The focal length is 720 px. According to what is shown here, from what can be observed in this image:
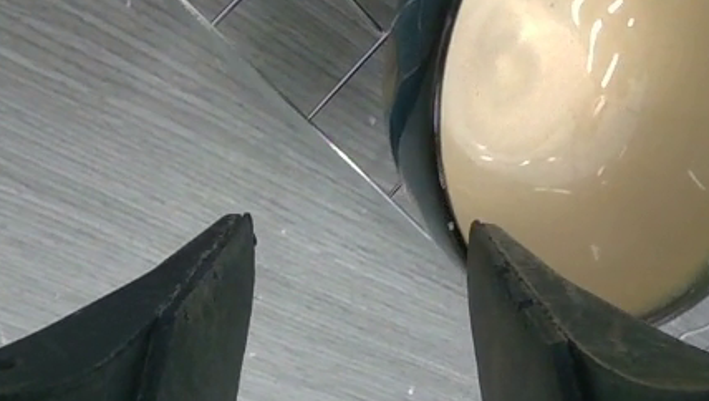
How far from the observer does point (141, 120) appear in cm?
23.3

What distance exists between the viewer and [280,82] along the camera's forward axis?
248 mm

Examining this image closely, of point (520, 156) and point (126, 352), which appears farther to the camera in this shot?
point (520, 156)

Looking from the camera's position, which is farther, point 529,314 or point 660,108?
point 660,108

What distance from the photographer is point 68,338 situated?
0.088 meters

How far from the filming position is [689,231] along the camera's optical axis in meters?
0.192

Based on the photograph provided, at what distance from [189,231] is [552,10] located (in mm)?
141

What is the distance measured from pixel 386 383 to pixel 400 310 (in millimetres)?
33

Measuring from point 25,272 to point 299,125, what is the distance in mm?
102

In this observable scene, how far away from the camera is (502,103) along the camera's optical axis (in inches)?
7.51

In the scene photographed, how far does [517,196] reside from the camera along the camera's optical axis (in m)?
0.191

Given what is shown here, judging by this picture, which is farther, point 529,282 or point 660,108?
point 660,108

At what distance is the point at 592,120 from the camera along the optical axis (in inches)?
7.80

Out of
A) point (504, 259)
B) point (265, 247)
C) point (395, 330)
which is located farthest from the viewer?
point (395, 330)

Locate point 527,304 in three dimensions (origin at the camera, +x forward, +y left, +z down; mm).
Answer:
(98, -24, 14)

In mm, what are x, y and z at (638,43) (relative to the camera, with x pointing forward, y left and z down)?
(193, -79, -43)

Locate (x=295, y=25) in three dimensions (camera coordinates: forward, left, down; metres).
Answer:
(0.244, 0.020, -0.060)

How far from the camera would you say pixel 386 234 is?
0.285 m

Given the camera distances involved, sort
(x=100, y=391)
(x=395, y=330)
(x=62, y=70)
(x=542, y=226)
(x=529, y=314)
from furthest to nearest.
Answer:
(x=395, y=330)
(x=62, y=70)
(x=542, y=226)
(x=529, y=314)
(x=100, y=391)

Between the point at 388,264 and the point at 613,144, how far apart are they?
4.55 inches

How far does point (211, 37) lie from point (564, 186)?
12.2 cm

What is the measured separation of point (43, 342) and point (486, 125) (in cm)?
13.1

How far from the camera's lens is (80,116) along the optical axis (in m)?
0.225
